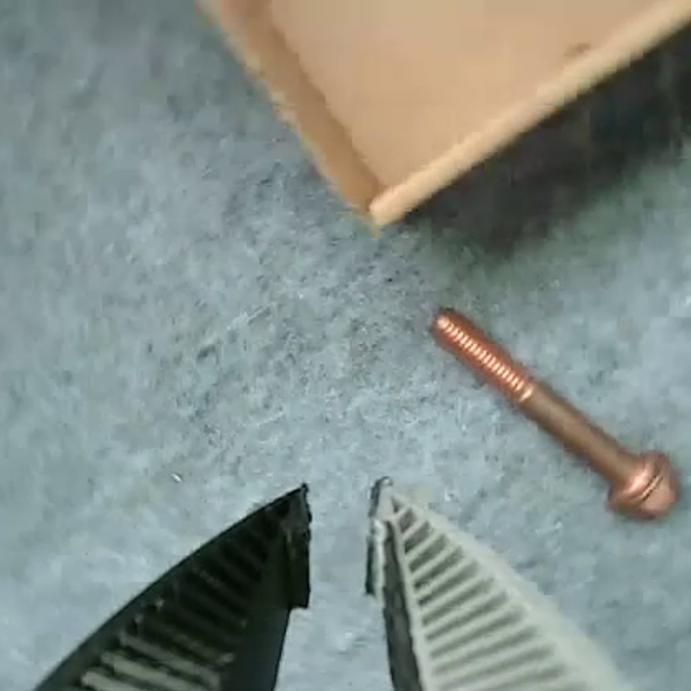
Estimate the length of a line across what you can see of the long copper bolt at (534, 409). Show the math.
True span ≈ 7.2 cm
Edge pixels: (445, 347), (673, 505)
Span in the image = sqrt((673 - 445)^2 + (505 - 347)^2) = 277 px
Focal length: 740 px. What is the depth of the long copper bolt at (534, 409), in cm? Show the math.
Distance from the camera = focal length * true span / span in the image = 740 * 7.2 / 277 = 19.2 cm
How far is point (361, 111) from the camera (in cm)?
17.8
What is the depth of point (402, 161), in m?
0.180
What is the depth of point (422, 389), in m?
0.199
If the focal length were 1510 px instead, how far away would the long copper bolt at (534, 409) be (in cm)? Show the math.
Distance from the camera = focal length * true span / span in the image = 1510 * 7.2 / 277 = 39.2 cm
